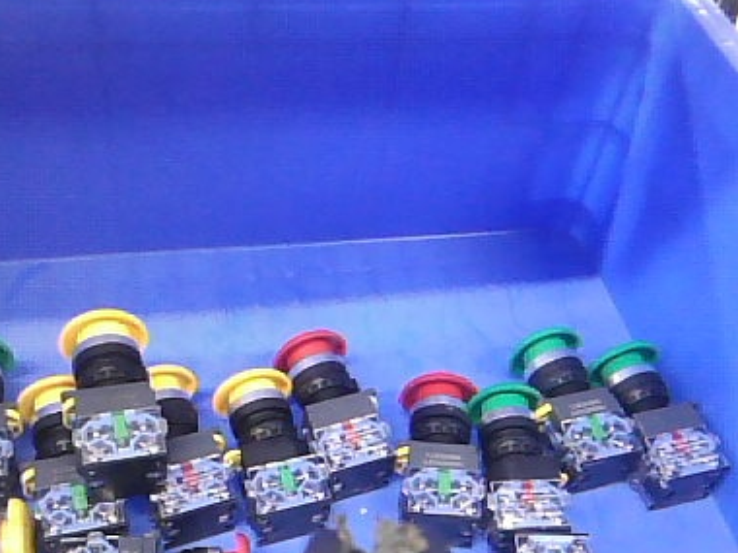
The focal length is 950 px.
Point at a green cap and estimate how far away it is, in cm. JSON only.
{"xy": [511, 392], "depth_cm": 45.2}
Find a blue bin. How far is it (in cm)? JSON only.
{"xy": [434, 160], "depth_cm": 51.6}
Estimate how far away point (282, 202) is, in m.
0.52
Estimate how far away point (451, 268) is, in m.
0.55
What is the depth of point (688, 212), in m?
0.46
